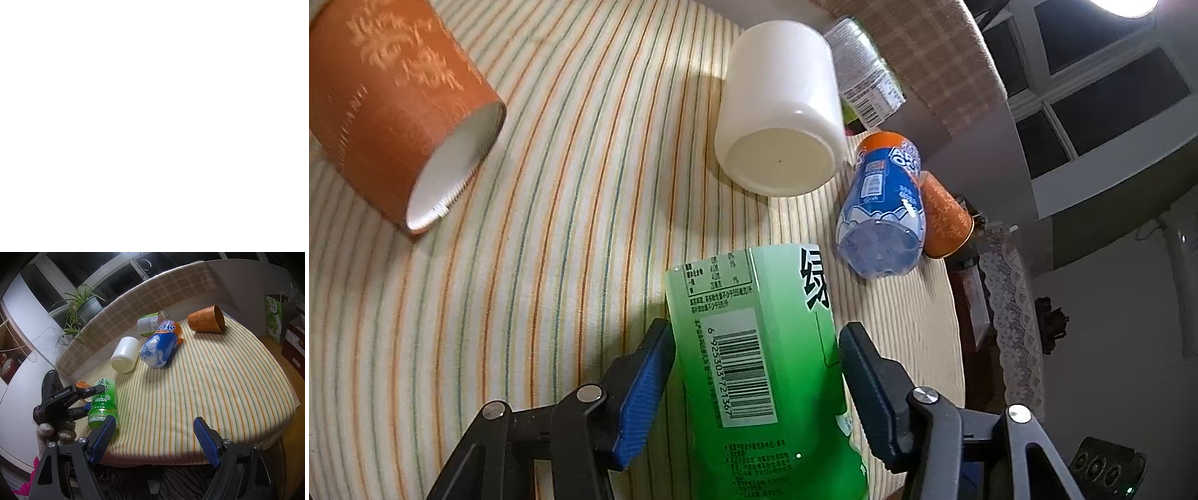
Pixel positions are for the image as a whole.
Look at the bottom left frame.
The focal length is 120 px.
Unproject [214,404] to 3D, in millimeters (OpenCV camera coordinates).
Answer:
(95, 32, 163)

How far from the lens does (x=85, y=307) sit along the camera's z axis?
43.8cm

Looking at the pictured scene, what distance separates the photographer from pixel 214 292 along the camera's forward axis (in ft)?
1.00

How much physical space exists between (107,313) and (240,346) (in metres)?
0.46

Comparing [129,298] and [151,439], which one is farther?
[129,298]

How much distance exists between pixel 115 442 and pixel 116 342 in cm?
42.3

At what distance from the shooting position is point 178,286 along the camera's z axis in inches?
12.05

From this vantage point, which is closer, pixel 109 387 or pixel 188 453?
pixel 188 453

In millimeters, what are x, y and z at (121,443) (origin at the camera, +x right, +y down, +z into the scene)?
(-62, 117, 201)

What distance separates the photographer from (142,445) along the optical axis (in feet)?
0.59

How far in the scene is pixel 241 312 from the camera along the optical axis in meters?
0.34

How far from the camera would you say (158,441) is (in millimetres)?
174

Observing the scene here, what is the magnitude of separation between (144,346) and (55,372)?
22.4 cm

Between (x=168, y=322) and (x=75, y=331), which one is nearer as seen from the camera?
(x=168, y=322)

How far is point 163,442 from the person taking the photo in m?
0.17

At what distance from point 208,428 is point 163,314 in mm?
349

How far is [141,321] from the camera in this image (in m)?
0.35

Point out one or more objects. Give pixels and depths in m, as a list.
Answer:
- bottle (104,405): 0.214 m
- potted plant (86,307): 0.441 m
- striped table (210,376): 0.195 m
